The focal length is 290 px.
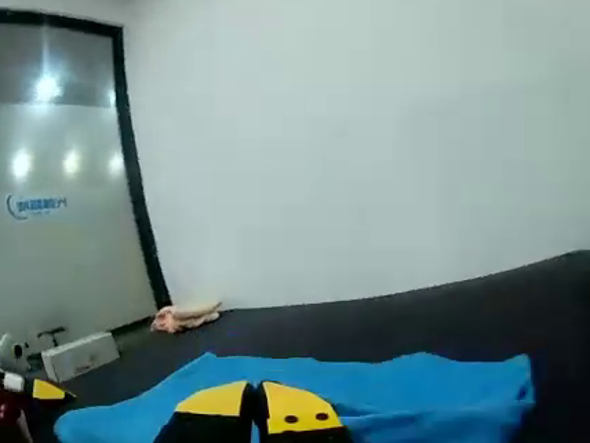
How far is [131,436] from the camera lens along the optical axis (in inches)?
8.14

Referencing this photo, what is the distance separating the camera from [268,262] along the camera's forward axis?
823 millimetres

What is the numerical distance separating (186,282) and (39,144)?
819mm

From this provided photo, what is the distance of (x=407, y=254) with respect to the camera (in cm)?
62.6

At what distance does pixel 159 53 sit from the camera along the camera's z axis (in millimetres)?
1003

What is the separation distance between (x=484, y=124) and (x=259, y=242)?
2.184 ft

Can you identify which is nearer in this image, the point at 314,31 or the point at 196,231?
the point at 314,31

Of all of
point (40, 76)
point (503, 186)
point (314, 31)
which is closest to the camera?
point (503, 186)

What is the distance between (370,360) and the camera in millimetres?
340

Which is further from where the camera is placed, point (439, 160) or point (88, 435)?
point (439, 160)

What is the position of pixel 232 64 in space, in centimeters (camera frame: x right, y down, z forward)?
(-18.3, -50.7, 81.8)

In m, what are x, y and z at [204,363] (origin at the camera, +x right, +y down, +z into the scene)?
(-0.138, 0.222, 0.400)

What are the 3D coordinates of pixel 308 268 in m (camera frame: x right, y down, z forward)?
(0.035, 0.123, 0.761)

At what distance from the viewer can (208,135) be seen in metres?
0.89

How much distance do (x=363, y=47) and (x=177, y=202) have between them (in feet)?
2.63

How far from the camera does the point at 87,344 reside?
0.48 metres

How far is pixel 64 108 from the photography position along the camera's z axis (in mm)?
870

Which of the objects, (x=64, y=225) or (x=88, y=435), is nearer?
(x=88, y=435)

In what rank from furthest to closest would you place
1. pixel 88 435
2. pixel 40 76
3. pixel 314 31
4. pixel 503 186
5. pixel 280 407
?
pixel 40 76 → pixel 314 31 → pixel 503 186 → pixel 88 435 → pixel 280 407

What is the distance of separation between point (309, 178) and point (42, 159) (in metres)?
0.97

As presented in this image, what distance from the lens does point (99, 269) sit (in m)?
0.90

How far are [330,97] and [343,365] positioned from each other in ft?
1.97

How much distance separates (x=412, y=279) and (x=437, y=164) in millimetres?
261
